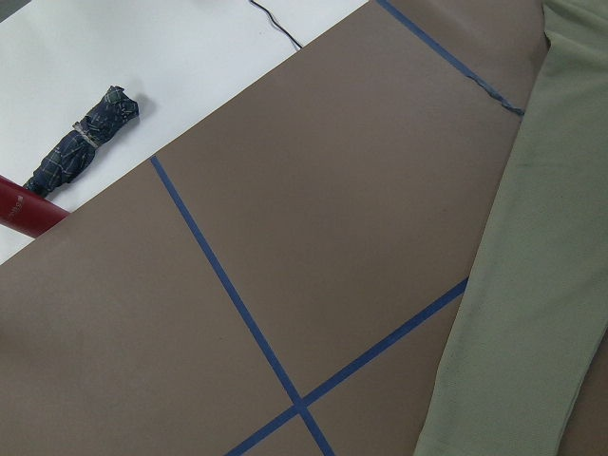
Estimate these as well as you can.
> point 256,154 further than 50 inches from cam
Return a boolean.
False
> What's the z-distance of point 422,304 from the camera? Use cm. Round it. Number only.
48
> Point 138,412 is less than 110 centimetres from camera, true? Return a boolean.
True
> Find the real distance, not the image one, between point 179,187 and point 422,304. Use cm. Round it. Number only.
35
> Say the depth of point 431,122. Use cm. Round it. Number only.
55
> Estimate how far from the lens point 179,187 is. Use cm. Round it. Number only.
61
